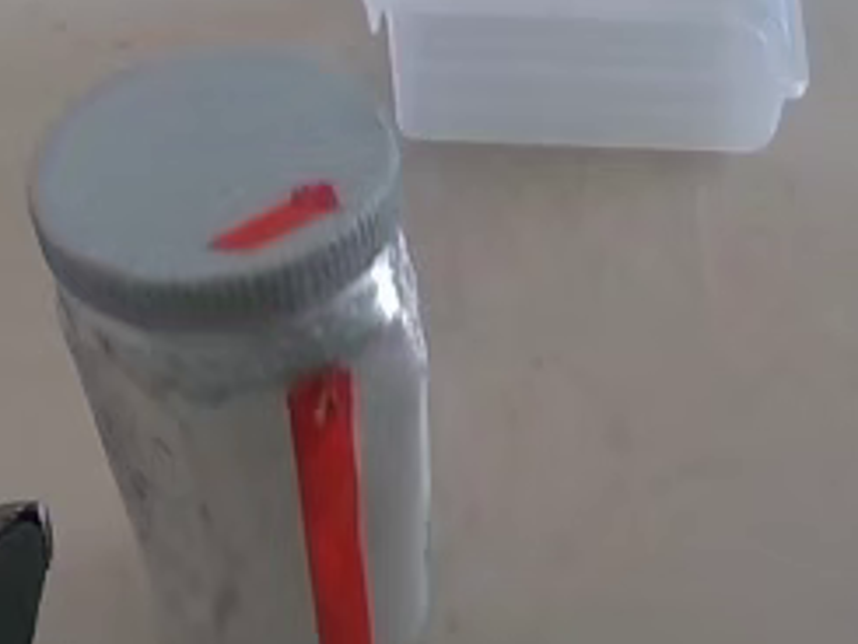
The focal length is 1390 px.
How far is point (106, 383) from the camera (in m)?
0.183
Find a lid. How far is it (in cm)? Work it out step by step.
Pixel: (215, 187)
Edges: (33, 189), (397, 189)
Size in pixels = 397 - 33 = 364 px
Actual size ≈ 4.6 cm
Distance from the camera = focal length × actual size / size in pixels = 1390 × 4.6 / 364 = 17.6 cm
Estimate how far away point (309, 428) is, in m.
0.188
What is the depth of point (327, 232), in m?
0.171
